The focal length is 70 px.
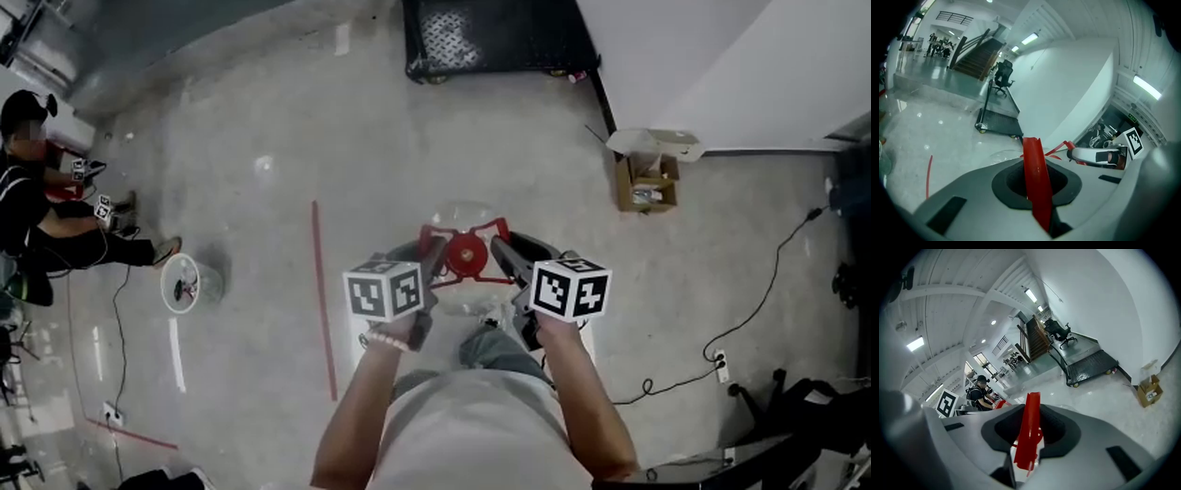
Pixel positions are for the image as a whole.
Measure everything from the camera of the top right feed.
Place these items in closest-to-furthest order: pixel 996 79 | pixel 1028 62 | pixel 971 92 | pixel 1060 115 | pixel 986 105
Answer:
1. pixel 986 105
2. pixel 1060 115
3. pixel 971 92
4. pixel 996 79
5. pixel 1028 62

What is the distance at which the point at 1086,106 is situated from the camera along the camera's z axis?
1074 mm

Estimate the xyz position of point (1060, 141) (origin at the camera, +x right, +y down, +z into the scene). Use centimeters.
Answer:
(65.1, 49.4, 158.1)

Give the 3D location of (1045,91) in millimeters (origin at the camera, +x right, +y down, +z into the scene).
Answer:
(240, -613, 1389)

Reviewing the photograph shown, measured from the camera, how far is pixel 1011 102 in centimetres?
223.5

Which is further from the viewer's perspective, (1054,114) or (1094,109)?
(1094,109)

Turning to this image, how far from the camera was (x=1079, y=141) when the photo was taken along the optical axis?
235.0 centimetres

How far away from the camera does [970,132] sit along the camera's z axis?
0.95 meters

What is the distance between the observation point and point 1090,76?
761mm

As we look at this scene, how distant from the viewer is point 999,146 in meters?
1.14

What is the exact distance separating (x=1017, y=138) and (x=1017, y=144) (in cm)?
14.6

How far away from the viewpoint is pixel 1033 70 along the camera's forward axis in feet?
6.28

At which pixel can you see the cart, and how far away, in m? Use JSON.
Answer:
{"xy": [997, 123], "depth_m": 1.326}

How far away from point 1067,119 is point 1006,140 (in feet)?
3.84

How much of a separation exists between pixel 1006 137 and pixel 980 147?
0.56m

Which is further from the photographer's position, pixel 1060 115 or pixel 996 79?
pixel 996 79

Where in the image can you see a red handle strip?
(1035, 179)

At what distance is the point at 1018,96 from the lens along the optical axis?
2145mm

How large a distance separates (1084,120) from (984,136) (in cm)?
215.2
